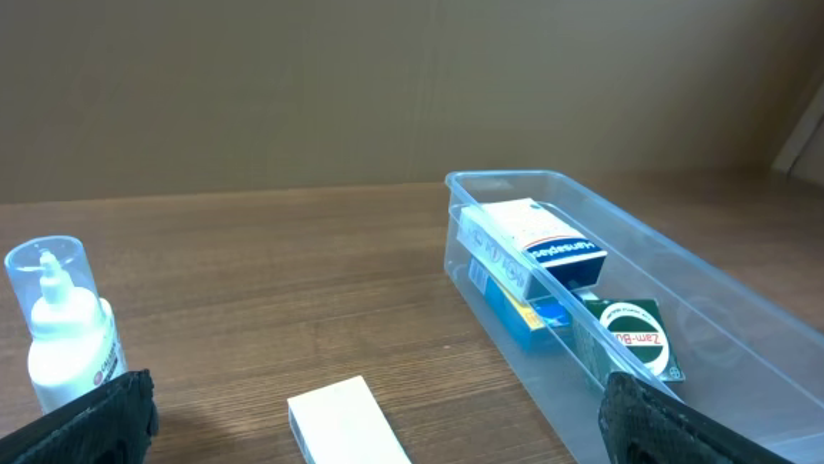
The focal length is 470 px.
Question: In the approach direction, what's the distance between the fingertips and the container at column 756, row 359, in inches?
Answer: The gripper's remaining advance to be level with the container at column 756, row 359 is 6.1 inches.

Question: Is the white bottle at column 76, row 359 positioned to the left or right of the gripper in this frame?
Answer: To reach the white bottle at column 76, row 359, the hand has to go left.

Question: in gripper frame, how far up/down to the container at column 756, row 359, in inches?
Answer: The TCP, moving up or down in the gripper frame to center on the container at column 756, row 359, needs to go 5.0 inches down.

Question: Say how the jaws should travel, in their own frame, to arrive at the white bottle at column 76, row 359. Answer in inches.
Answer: Measured from the fingertips in the gripper's frame, the white bottle at column 76, row 359 lies 5.4 inches to the left, 2.8 inches down and 3.6 inches forward.

